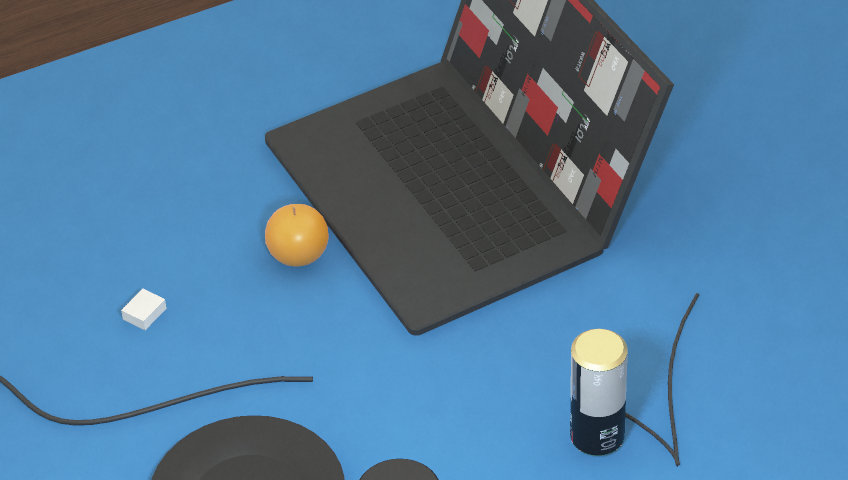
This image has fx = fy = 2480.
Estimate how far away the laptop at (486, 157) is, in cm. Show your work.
Physical size ≈ 37.4 cm
Edge pixels: (348, 252), (642, 51)
Size in the image = sqrt((642 - 348)^2 + (252 - 51)^2) = 356 px
Distance = focal length * physical size / size in the image = 2480 * 37.4 / 356 = 260.5 cm
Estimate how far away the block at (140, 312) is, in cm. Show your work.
Physical size ≈ 3.9 cm
Edge pixels: (130, 322), (157, 296)
Size in the image = sqrt((157 - 130)^2 + (322 - 296)^2) = 37 px
Distance = focal length * physical size / size in the image = 2480 * 3.9 / 37 = 261.4 cm
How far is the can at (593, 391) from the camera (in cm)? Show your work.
Physical size ≈ 5.1 cm
Edge pixels: (571, 391), (625, 393)
Size in the image = sqrt((625 - 571)^2 + (393 - 391)^2) = 54 px
Distance = focal length * physical size / size in the image = 2480 * 5.1 / 54 = 234.2 cm
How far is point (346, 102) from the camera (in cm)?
275.4
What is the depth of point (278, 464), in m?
2.41
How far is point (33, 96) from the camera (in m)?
2.80
